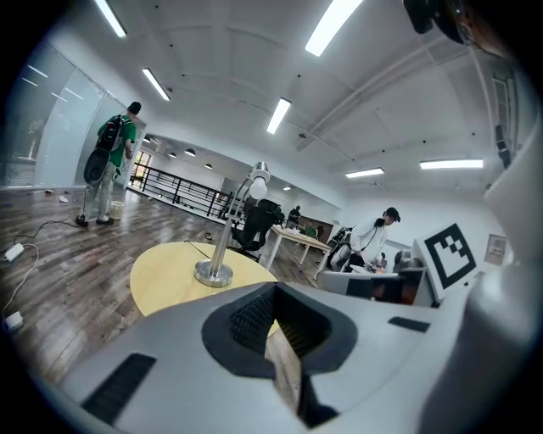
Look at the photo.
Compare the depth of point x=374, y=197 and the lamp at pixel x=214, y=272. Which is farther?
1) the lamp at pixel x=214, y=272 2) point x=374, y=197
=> 2
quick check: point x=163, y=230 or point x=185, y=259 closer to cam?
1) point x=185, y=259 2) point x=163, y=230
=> 1
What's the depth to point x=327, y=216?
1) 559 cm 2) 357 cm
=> 1
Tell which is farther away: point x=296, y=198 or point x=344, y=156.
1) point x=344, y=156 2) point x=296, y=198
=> 2
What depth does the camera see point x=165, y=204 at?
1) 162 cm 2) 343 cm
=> 2
